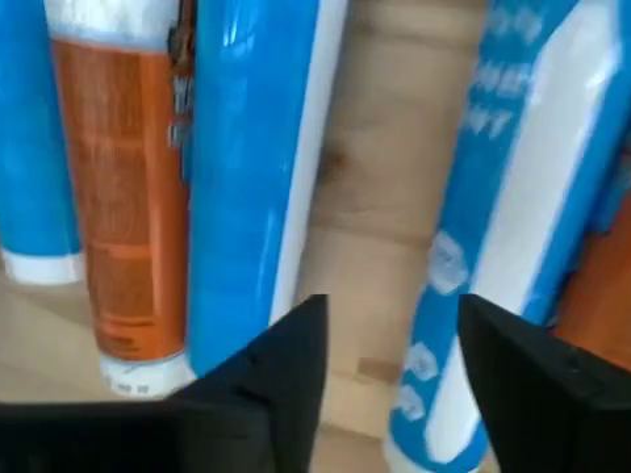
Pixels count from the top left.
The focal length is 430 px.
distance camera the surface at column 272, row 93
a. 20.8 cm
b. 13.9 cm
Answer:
b.
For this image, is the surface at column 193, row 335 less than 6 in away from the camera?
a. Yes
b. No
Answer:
b.
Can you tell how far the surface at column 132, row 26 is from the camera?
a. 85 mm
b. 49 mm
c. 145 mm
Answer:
c.
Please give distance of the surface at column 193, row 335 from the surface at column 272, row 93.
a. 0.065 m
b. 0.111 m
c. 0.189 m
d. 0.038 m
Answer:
b.
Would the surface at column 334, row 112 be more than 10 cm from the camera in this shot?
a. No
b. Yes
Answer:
b.
